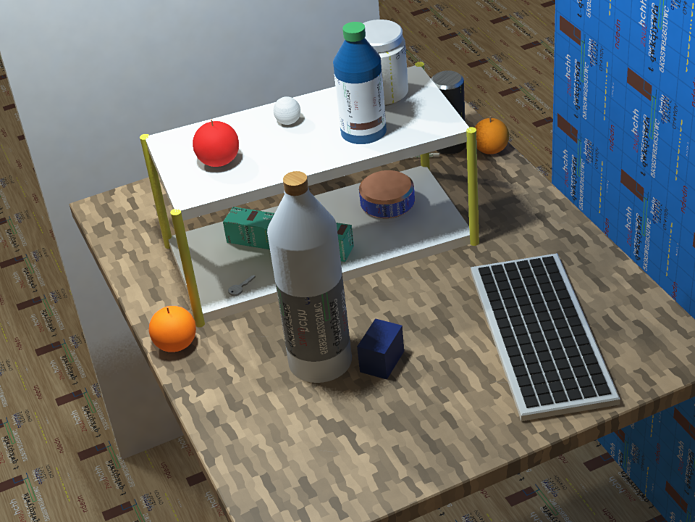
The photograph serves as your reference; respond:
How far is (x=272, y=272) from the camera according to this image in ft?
6.223

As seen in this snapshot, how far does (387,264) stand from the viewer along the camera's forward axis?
1.904 meters

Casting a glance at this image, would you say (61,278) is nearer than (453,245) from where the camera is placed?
No

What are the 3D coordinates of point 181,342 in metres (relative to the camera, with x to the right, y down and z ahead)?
(-0.230, 0.113, 1.779)

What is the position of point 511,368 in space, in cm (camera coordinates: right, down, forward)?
(21.8, 14.3, 170.8)

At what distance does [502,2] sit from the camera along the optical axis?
4296 mm

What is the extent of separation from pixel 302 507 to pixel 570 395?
14.75 inches

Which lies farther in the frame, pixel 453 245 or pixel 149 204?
pixel 149 204

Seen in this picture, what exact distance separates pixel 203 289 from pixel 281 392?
235mm

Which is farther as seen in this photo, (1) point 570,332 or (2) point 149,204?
(2) point 149,204

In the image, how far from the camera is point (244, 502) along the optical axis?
1.591 meters

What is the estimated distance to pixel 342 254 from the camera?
6.208 ft

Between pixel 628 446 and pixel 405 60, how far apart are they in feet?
3.856

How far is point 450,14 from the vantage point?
4.267 m

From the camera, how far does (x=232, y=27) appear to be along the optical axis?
2373 millimetres

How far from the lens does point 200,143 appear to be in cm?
175.5

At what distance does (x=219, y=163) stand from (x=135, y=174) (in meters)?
0.735
